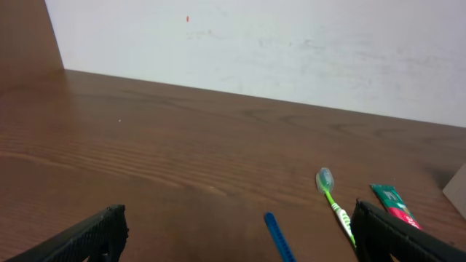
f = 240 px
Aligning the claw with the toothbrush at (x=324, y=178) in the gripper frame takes 13.0 centimeters right and 14.0 centimeters down.
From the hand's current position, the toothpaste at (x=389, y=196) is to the right.
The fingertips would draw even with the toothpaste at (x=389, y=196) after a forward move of 18.7 centimeters.
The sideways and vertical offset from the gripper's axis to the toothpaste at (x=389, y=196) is 21.9 centimeters right and 15.7 centimeters down.
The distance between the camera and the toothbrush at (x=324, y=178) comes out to 34.2 centimeters.
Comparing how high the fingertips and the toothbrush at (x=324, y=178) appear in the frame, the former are lower.
